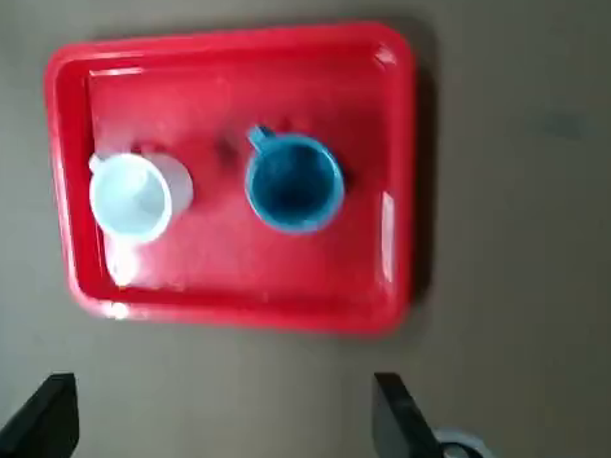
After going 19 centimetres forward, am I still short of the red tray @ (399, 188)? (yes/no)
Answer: yes
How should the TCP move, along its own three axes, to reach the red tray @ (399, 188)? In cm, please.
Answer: 12.5 right, 3.5 up, 26.4 forward
